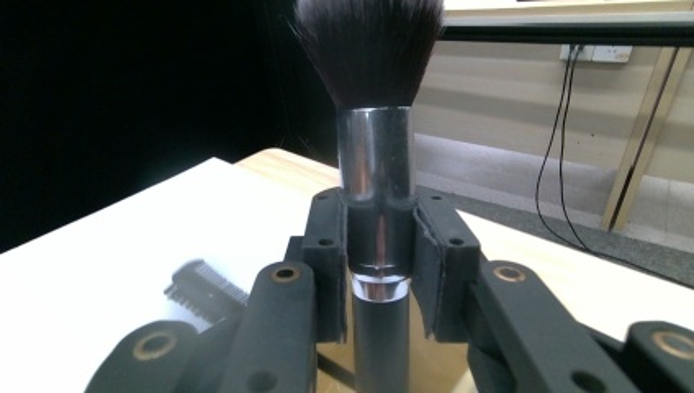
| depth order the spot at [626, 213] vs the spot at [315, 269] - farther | the spot at [626, 213] |
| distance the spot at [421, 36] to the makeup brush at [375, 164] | 2.8 cm |
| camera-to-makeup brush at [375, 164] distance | 8.1 cm |
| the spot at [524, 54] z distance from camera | 114.4 cm |
